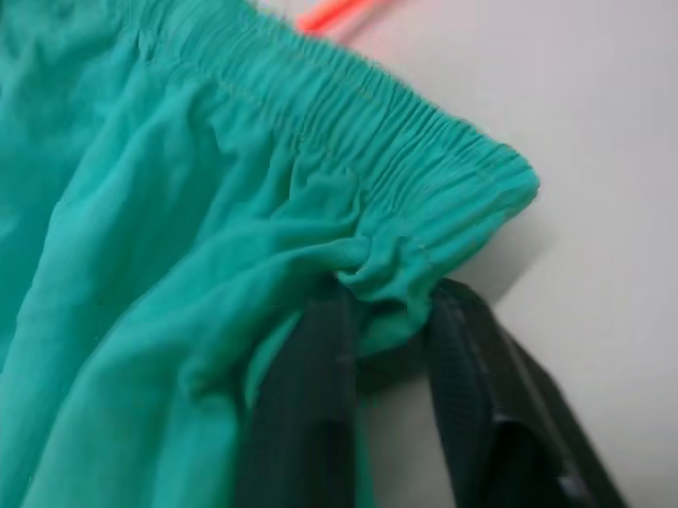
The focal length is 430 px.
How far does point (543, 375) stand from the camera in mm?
66

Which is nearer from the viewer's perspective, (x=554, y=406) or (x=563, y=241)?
(x=554, y=406)

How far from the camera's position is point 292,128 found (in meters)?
0.104

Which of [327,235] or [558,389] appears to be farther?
[327,235]

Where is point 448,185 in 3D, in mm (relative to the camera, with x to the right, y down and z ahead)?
(23, -15, 90)

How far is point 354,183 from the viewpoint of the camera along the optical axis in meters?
0.098

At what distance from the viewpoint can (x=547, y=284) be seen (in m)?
0.095

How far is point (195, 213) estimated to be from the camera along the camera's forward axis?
105 mm

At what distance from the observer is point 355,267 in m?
0.086

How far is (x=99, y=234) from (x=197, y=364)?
0.042 meters

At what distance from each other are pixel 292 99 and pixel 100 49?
66 mm

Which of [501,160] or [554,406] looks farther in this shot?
[501,160]

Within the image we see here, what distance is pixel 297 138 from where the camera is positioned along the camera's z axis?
0.339ft

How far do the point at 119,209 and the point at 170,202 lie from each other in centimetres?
1.1

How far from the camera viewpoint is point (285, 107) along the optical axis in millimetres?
105

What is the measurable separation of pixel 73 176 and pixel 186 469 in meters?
0.082

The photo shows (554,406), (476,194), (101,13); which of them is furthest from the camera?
(101,13)

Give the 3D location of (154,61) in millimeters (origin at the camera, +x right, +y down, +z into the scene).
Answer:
(-52, -54, 117)

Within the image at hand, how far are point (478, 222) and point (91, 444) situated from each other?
0.084 metres

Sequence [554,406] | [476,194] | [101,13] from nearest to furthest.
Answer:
[554,406], [476,194], [101,13]

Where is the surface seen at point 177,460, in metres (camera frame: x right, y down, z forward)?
(-0.029, 0.038, 0.076)

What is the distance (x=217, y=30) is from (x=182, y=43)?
0.011 m

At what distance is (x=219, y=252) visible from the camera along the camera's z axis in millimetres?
93
